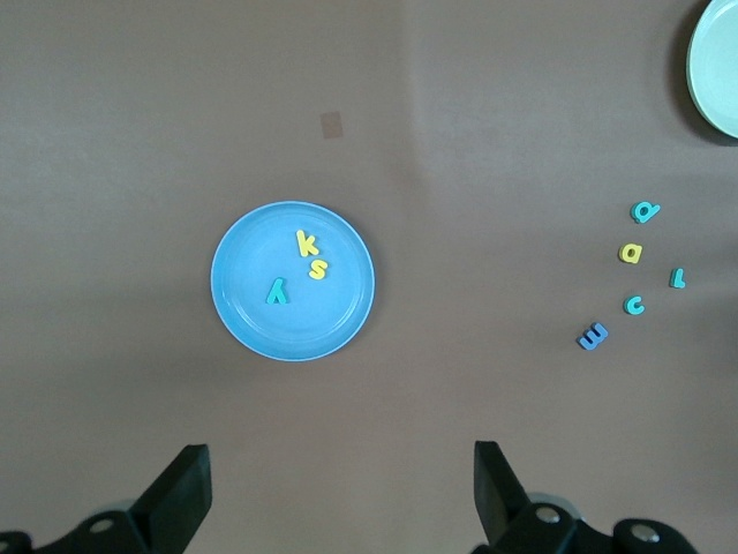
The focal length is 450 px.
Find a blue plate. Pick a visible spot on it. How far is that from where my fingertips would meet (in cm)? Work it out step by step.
Where the fingertips would meet: pixel (344, 451), depth ≈ 16.4 cm
Blue plate: pixel (293, 294), depth ≈ 56.5 cm
Ahead = object depth - fingertip depth = 56.5 - 16.4 = 40.1 cm
Right of the fingertips ≈ -8.9 cm
Down from the fingertips ≈ -4.6 cm
Distance = √(ahead² + right² + down²) = √(40.1² + (-8.9)² + (-4.6)²) = 41.3 cm
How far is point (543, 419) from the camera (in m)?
0.624
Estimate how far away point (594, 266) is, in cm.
58.9
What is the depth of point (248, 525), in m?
0.625
